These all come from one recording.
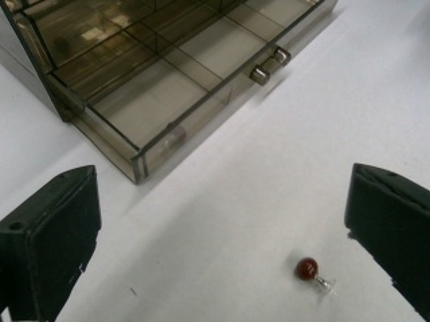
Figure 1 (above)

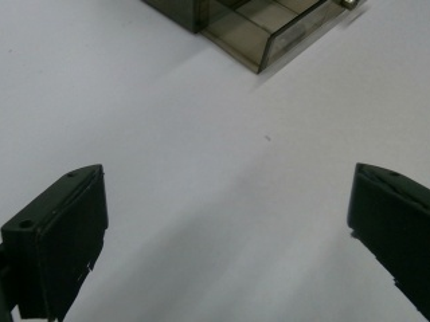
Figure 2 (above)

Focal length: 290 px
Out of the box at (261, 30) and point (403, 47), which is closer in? box at (261, 30)
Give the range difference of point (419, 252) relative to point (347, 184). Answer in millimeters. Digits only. -93
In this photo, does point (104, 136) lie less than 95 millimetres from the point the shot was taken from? no
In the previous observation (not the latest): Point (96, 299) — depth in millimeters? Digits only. 128
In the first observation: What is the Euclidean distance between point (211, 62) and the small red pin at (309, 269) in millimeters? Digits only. 149
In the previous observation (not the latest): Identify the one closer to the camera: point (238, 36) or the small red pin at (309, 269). small red pin at (309, 269)
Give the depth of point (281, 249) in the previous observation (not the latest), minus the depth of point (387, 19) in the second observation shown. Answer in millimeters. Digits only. -102
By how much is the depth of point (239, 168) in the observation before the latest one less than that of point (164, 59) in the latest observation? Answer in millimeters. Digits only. 37
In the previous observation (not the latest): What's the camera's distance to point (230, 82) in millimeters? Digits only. 167
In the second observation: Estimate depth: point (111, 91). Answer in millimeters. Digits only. 189
